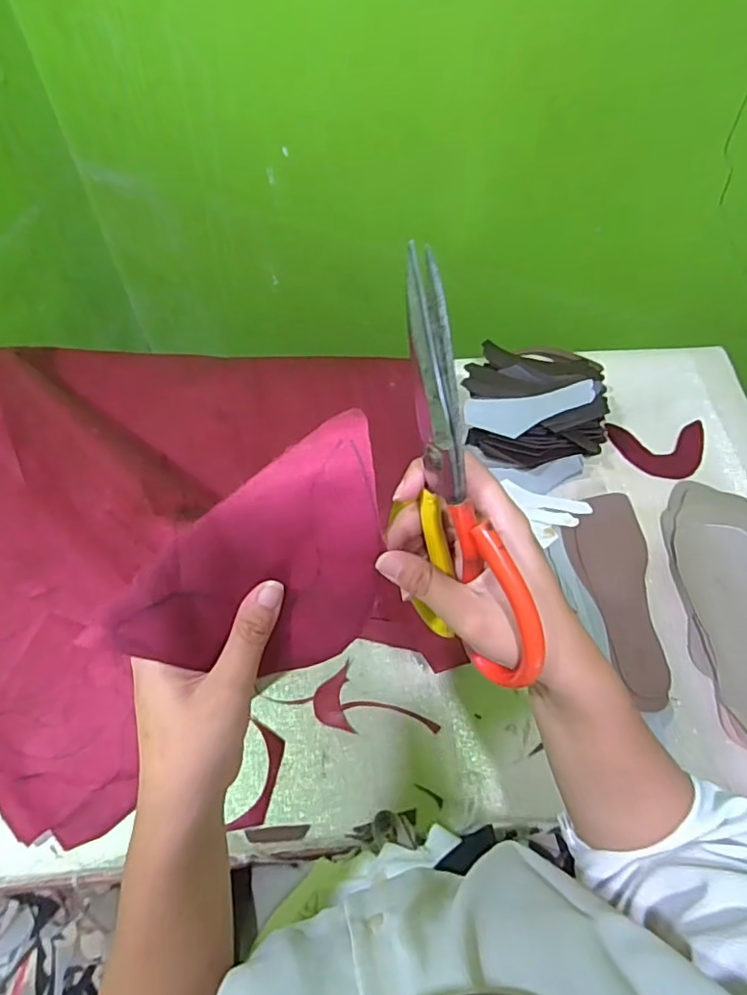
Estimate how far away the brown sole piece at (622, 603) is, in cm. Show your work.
Edge pixels: (589, 500), (668, 698)
Physical size parallel to the image plane ≈ 25.0 cm
Size in the image = √((668 − 589)² + (698 − 500)²) = 213 px
Focal length ≈ 570 px
Distance from the camera = focal length × physical size ÷ size in the image = 570 × 25.0 ÷ 213 = 66.9 cm
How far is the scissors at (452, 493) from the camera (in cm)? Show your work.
Edge pixels: (407, 250), (533, 686)
Physical size parallel to the image plane ≈ 21.2 cm
Size in the image = √((533 − 407)² + (686 − 250)²) = 454 px
Distance from the camera = focal length × physical size ÷ size in the image = 570 × 21.2 ÷ 454 = 26.6 cm
